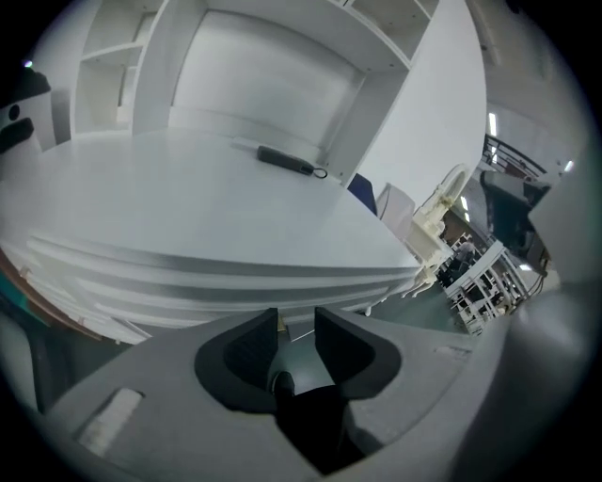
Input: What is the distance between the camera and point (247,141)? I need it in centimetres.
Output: 43.7 cm or so.
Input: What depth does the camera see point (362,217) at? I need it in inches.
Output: Depth: 12.3 in.
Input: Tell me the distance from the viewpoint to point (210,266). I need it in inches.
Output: The depth is 3.8 in.
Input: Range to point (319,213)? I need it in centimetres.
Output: Close to 22.5 cm.
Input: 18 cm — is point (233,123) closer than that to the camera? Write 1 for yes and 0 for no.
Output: 0
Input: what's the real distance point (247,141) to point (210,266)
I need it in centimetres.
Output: Approximately 51.9 cm.
